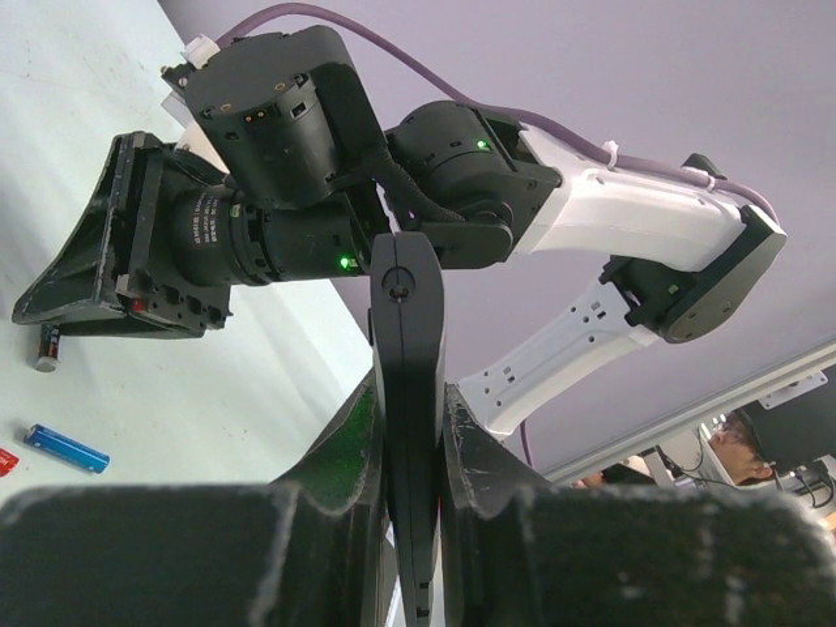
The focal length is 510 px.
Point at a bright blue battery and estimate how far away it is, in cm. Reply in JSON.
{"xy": [42, 438], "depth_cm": 26.5}
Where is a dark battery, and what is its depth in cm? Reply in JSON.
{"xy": [50, 336], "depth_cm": 29.7}
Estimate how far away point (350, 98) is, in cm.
21.1
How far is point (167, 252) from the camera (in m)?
0.271
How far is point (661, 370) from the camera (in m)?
0.813
